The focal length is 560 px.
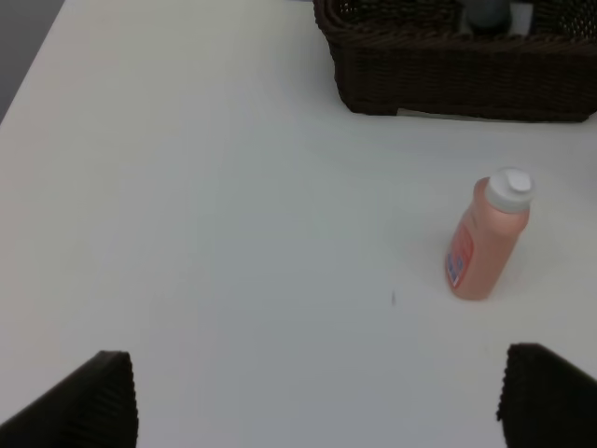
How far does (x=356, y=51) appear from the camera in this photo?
465 mm

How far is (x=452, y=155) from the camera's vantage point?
1.652ft

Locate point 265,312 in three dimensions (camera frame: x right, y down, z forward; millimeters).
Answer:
(-27, 61, 404)

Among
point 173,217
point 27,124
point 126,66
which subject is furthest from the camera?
point 126,66

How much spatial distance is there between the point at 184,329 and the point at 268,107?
0.24 meters

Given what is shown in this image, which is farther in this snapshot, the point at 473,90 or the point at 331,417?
the point at 473,90

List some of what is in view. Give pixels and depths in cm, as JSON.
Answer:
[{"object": "pink bottle", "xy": [487, 241], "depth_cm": 35.2}]

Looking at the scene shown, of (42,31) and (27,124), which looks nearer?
(27,124)

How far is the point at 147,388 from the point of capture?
0.37 metres

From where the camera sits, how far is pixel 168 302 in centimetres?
40.7

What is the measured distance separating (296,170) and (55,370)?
241mm

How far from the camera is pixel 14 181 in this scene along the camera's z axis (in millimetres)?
470

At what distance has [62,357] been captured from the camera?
379 millimetres

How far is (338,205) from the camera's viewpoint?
466mm

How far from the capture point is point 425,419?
359 millimetres

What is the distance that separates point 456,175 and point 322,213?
0.12 meters

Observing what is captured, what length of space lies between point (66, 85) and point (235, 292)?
0.944 ft

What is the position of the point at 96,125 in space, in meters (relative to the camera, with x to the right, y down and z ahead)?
(-0.187, -0.092, 0.515)
